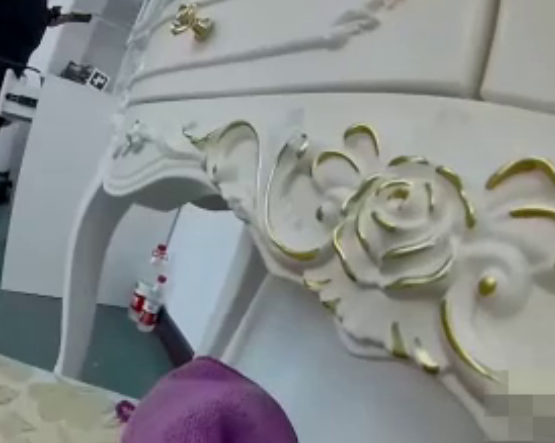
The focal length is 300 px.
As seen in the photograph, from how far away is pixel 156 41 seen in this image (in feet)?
0.975

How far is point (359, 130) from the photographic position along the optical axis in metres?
0.121

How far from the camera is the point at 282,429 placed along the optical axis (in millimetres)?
103

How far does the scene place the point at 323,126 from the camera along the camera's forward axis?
0.136m

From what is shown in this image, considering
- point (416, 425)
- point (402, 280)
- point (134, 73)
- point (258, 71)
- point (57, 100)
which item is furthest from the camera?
point (57, 100)

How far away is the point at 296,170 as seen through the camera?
0.137 meters

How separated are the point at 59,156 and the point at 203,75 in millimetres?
881

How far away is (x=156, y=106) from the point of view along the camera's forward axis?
0.258 m

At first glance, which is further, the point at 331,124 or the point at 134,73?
the point at 134,73

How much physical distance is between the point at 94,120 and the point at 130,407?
1.007 meters

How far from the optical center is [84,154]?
88.3cm

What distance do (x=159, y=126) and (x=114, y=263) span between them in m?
0.959

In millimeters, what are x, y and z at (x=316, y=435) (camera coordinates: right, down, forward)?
(100, 392, 502)

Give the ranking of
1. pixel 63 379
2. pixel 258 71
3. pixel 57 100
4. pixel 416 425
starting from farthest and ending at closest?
pixel 57 100 → pixel 416 425 → pixel 258 71 → pixel 63 379

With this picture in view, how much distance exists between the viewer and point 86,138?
88.0cm

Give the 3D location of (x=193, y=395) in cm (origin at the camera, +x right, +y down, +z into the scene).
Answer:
(-2.8, 6.4, 9.7)

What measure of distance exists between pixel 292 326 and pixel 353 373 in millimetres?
164

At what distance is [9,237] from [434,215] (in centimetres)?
112.9

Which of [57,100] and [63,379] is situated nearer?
[63,379]

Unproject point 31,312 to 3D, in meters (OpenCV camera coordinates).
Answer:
(-0.783, 0.257, 0.740)

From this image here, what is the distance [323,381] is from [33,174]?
1006 mm

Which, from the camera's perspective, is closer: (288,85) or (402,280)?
(402,280)

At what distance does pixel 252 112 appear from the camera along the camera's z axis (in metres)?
0.174
